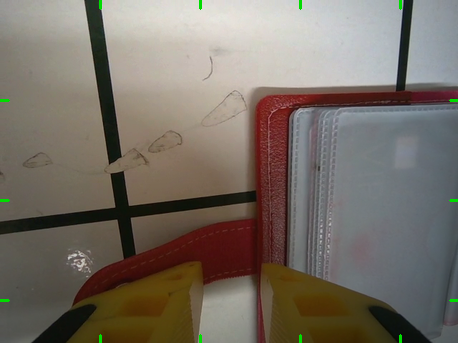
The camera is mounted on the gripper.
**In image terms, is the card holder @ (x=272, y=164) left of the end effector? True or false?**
False

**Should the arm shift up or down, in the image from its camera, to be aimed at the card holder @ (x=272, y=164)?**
Up

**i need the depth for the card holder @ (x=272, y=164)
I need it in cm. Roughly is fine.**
9 centimeters

